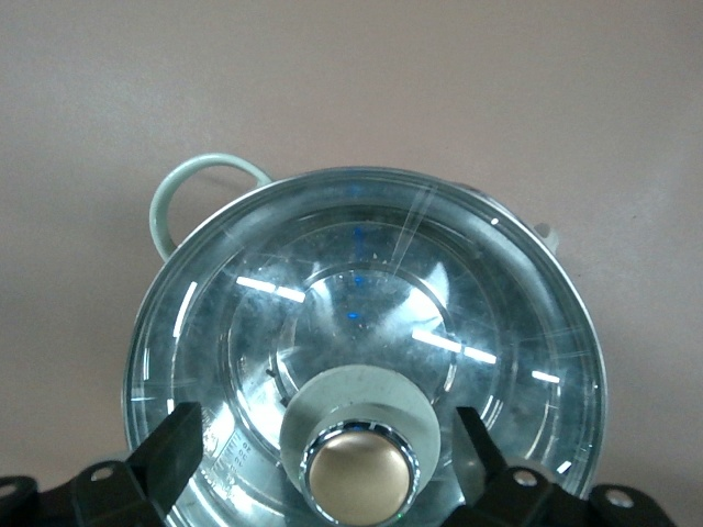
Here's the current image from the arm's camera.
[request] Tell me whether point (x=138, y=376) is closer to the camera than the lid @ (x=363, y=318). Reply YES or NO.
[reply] YES
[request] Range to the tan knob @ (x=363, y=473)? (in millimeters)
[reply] 151
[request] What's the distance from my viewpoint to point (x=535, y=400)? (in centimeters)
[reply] 23.5
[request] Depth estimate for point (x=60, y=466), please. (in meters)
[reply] 0.366
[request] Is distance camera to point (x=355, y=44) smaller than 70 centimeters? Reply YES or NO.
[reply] YES
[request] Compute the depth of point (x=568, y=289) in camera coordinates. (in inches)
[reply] 7.9
